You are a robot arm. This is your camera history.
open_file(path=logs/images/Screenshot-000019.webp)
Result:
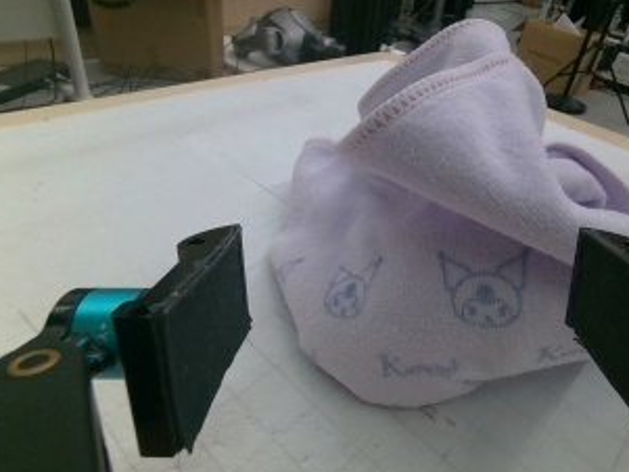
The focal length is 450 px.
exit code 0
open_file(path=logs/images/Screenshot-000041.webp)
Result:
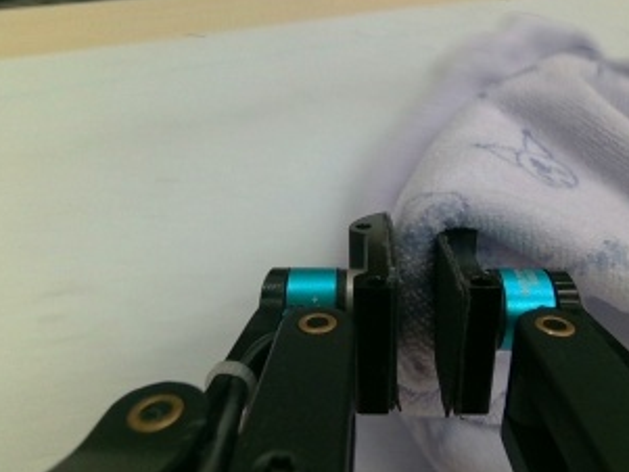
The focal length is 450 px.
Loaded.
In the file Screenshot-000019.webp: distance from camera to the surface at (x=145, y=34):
205.0 centimetres.
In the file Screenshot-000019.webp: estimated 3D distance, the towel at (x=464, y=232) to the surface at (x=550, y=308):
4.2 centimetres.
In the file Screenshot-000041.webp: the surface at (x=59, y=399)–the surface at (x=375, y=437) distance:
9.1 centimetres.
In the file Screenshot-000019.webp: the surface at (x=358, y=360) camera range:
17.6 centimetres.
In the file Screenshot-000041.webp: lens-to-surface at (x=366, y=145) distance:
20.2 centimetres.
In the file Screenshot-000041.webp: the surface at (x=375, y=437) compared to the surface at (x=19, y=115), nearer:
The surface at (x=375, y=437).
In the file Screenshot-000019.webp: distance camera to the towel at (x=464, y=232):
16.8 centimetres.
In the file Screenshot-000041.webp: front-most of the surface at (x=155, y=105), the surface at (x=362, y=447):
The surface at (x=362, y=447).
